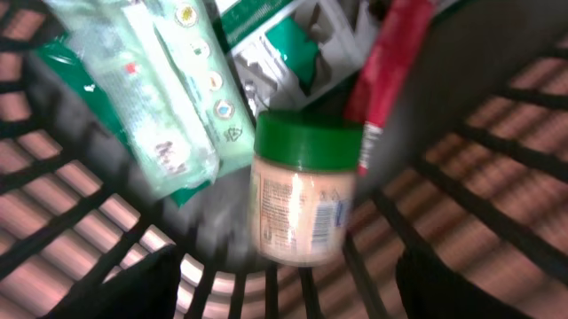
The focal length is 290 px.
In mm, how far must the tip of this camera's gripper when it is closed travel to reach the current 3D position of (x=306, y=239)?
72

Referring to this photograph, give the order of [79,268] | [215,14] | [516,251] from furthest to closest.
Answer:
[215,14] → [79,268] → [516,251]

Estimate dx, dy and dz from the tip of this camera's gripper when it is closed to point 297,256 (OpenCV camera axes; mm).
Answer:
(8, 23, 73)

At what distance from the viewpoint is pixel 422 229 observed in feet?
0.53

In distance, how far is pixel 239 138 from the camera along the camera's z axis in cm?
19.7

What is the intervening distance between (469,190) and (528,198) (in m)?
0.03

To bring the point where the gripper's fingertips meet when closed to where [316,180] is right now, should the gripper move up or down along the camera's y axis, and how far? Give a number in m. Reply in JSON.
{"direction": "up", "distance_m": 0.023}

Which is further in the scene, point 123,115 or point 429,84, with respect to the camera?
point 429,84

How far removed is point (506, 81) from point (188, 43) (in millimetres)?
211

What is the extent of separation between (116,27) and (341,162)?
146 mm

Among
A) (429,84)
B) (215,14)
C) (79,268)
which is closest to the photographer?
(79,268)

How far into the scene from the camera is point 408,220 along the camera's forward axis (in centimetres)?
17.3

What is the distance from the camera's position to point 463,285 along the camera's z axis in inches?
2.59

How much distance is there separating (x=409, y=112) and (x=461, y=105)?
3.8 centimetres

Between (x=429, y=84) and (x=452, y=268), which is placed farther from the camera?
(x=429, y=84)

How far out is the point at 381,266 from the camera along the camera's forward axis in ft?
0.53

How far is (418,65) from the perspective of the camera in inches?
7.89

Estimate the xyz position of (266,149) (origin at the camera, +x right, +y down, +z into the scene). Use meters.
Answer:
(-0.011, -0.006, 0.162)

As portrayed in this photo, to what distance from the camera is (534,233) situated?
12.0 centimetres

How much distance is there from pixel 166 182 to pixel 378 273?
148 mm

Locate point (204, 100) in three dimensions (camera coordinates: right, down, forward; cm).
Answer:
(-5.1, -3.7, 18.2)

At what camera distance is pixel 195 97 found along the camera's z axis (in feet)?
0.59

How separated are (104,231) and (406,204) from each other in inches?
7.67

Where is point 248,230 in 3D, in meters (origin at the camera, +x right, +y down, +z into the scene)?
(-0.031, 0.059, 0.238)

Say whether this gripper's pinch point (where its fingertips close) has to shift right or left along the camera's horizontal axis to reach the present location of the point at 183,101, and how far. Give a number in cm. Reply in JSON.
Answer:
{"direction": "left", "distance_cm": 6.2}

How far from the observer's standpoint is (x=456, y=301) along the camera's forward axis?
0.06 meters

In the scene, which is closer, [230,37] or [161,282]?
[161,282]
